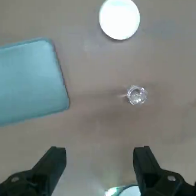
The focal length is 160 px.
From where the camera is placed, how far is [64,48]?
0.528 metres

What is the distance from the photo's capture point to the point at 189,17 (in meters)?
0.509

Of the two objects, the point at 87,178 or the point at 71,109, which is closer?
the point at 71,109

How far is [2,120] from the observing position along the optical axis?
0.576m

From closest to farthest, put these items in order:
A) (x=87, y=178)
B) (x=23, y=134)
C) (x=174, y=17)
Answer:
(x=174, y=17), (x=23, y=134), (x=87, y=178)

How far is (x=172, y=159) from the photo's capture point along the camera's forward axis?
63.1 cm

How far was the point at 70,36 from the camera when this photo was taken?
20.47 inches

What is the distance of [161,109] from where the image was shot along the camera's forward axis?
0.581m

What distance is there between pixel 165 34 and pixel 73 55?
1.042 feet

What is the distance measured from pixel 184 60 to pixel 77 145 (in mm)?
502

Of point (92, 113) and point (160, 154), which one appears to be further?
point (160, 154)

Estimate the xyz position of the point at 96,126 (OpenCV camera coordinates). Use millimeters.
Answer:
(-5, 106, 592)

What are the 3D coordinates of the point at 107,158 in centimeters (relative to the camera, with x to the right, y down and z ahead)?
(3.7, 24.0, 62.3)

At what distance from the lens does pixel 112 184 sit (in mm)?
653

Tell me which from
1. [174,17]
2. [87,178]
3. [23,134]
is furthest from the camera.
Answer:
[87,178]

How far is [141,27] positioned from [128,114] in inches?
11.97

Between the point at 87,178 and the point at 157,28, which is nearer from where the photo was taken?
the point at 157,28

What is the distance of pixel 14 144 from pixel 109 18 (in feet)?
1.803

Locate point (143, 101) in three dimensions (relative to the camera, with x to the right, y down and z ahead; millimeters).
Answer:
(166, 11, 570)

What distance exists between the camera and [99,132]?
59.8 centimetres

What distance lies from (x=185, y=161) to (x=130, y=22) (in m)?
0.592

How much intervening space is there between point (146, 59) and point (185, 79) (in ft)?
0.561

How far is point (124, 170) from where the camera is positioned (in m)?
0.637
